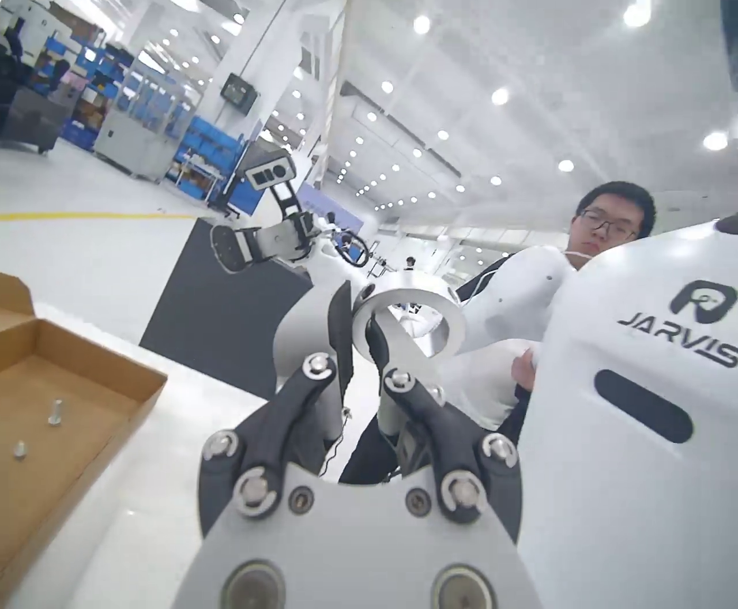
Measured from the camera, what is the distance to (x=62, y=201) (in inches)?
93.75

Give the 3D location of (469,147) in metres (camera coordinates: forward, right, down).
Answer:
(6.050, 2.458, -3.610)

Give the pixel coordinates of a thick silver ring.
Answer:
[414,288]

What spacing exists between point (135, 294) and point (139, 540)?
2162 millimetres

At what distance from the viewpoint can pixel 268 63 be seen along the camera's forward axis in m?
5.06

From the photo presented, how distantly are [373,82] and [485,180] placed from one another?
341.7cm

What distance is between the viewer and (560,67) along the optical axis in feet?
12.32

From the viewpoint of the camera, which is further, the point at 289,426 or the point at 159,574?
the point at 159,574

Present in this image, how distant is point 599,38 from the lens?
3151mm

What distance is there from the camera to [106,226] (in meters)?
2.58

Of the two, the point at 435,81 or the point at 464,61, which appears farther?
the point at 435,81

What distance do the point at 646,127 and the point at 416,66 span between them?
396.6 centimetres

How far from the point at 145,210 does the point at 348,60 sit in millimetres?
5149

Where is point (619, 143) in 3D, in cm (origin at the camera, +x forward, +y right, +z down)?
(424.4, 435.0, -276.9)

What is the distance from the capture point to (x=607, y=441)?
19.1 centimetres

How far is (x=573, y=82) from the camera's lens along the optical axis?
3845mm

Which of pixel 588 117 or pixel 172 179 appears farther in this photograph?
pixel 172 179

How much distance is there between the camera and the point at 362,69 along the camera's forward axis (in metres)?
5.61
